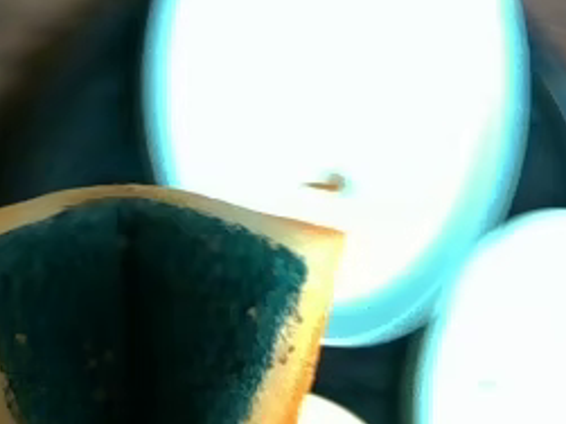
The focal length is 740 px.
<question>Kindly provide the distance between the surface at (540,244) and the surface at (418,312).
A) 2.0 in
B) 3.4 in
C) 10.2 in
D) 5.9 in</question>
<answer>B</answer>
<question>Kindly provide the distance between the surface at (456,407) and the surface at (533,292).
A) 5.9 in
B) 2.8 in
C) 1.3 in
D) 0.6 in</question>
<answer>B</answer>
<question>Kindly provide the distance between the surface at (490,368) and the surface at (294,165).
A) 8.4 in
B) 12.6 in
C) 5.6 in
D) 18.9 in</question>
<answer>C</answer>
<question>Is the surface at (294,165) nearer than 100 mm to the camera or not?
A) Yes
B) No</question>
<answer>B</answer>
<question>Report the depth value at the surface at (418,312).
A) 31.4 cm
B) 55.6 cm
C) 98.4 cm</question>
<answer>A</answer>
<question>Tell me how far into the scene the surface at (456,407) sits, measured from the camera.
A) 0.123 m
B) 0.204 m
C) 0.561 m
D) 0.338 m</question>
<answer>D</answer>
